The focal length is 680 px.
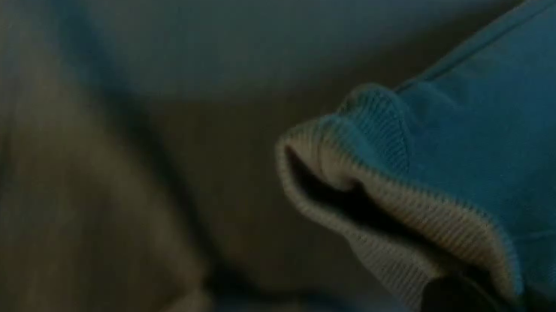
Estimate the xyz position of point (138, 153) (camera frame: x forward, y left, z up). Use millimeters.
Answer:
(241, 50, 1)

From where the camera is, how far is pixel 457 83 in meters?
0.305

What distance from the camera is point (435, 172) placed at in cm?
29.7

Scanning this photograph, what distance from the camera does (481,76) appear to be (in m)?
0.312

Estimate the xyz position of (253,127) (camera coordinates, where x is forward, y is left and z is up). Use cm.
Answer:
(26.1, 0.9, 1.1)

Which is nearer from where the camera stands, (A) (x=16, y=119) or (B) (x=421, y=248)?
(B) (x=421, y=248)

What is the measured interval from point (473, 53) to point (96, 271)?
7.48 inches

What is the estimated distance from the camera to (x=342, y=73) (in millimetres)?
276

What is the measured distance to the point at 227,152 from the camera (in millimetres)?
257

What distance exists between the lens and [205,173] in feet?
0.834

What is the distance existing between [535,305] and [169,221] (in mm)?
163

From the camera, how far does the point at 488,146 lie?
310 mm

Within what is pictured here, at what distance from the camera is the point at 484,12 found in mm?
306

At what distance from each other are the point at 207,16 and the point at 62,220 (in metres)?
0.091

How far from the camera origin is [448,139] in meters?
0.301

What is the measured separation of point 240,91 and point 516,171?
137 millimetres

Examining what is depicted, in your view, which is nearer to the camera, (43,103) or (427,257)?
(427,257)

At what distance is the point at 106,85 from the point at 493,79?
0.578ft

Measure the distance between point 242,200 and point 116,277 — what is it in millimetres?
56

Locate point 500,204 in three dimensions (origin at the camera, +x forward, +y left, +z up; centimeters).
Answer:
(30.9, -9.8, -2.1)

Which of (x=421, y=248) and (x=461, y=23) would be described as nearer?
(x=421, y=248)
